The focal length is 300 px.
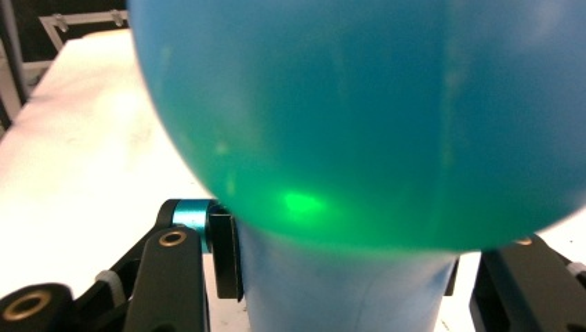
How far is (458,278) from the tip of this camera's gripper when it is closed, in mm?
110

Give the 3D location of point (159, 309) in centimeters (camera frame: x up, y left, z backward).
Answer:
(-2.5, 2.3, -5.2)

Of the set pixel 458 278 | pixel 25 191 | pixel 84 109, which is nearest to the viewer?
pixel 458 278

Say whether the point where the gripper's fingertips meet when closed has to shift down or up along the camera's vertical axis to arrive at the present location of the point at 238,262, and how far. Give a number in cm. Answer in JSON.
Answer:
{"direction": "down", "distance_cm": 2.0}

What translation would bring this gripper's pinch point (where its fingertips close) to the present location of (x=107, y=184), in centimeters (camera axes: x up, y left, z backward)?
(-0.5, 14.7, -11.0)

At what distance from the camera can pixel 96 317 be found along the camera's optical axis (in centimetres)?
6.3

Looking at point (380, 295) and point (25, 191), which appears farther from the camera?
point (25, 191)

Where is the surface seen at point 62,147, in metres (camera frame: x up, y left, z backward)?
(0.017, 0.198, -0.257)

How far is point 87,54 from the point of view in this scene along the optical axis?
42.3 centimetres

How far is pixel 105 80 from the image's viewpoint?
1.158 feet

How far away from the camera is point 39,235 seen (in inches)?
7.45

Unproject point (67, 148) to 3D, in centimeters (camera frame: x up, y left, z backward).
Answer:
(1.6, 19.4, -25.6)

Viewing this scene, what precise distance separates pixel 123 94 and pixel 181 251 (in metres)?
0.318

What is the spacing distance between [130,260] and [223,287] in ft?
0.096

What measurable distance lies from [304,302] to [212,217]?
33 millimetres

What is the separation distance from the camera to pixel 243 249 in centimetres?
8.1

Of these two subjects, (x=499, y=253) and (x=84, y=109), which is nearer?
(x=499, y=253)

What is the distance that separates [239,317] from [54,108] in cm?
30.2

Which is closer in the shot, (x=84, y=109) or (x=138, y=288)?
(x=138, y=288)

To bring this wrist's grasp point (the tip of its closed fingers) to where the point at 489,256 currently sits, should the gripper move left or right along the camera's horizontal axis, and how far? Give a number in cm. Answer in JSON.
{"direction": "right", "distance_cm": 3.8}

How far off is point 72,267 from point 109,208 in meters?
0.045

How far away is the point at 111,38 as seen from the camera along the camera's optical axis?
1.560ft

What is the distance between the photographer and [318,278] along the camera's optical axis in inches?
2.60

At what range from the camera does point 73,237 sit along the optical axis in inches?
7.40

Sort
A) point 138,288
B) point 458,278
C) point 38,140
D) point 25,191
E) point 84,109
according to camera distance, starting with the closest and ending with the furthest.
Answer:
point 138,288 < point 458,278 < point 25,191 < point 38,140 < point 84,109

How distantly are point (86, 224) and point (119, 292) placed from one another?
6.24 inches

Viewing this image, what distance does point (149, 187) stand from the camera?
21.9cm
